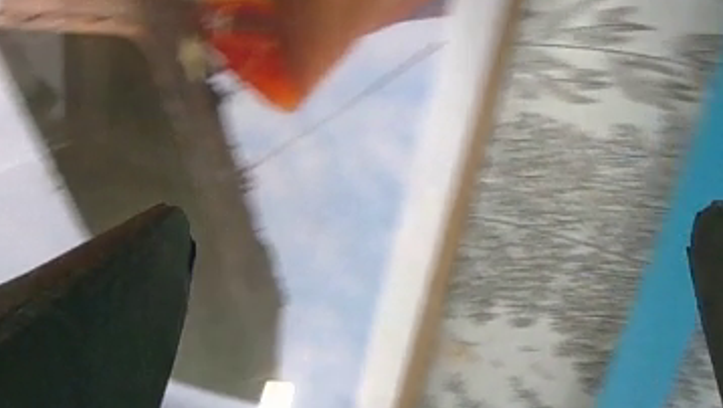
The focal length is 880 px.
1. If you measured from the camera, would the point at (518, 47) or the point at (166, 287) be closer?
point at (166, 287)
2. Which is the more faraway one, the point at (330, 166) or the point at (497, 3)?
point at (330, 166)
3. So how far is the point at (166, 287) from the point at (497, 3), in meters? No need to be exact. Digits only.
0.16
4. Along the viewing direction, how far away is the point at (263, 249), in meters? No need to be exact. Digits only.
0.33
